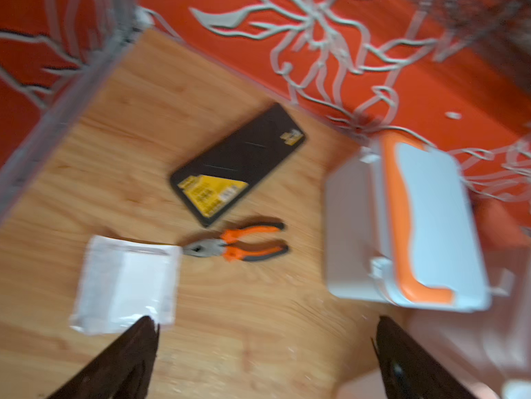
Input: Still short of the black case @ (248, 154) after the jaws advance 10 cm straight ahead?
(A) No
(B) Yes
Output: (B)
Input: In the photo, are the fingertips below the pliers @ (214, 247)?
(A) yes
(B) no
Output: (A)
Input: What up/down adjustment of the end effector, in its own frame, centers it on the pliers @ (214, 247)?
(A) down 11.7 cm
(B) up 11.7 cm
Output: (A)
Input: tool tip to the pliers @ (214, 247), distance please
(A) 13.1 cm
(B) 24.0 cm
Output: (B)
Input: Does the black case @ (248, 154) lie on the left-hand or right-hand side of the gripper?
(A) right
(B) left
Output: (B)
